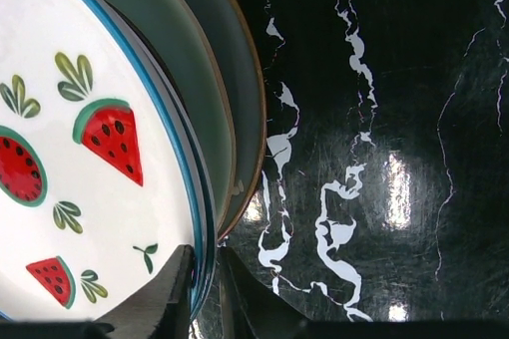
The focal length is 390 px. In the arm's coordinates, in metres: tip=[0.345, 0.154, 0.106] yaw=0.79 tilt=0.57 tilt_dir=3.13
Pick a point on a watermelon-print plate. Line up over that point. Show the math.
Watermelon-print plate: pixel (40, 163)
Going straight down, the gripper lands at: (204, 253)
Gap right in the picture ≈ -0.087 m
Gap up in the picture ≈ 0.021 m
Picture right, in the arm's axes = (cos(yaw), sin(yaw)) = (cos(0.79), sin(0.79)) = (0.704, 0.710)
Picture up, in the arm's axes = (-sin(yaw), cos(yaw)) = (-0.710, 0.704)
Move = gap right × picture right + gap up × picture up = -0.087 × (0.704, 0.710) + 0.021 × (-0.710, 0.704) = (-0.076, -0.047) m
New position = tip + move = (0.345, 0.154) + (-0.076, -0.047) = (0.269, 0.107) m
Distance to move = √((-0.076)² + (-0.047)²) = 0.089 m
Lined up already (within 0.02 m)? 0.089 ≥ 0.02, so no
